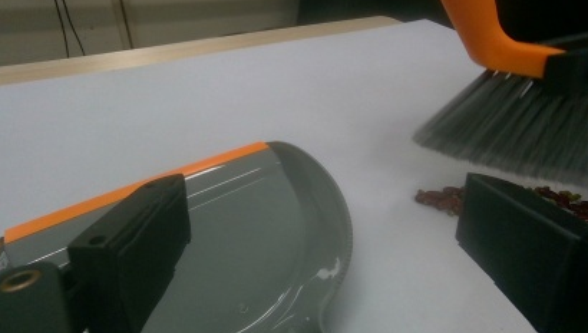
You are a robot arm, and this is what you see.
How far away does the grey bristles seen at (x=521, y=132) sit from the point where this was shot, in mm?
186 mm
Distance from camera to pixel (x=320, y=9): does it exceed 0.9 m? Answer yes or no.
yes
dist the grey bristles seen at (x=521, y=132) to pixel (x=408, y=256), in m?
0.101 m
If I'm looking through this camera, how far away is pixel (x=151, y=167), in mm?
232 mm
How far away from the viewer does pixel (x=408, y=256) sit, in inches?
7.8 in
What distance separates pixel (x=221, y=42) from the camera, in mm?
484 mm
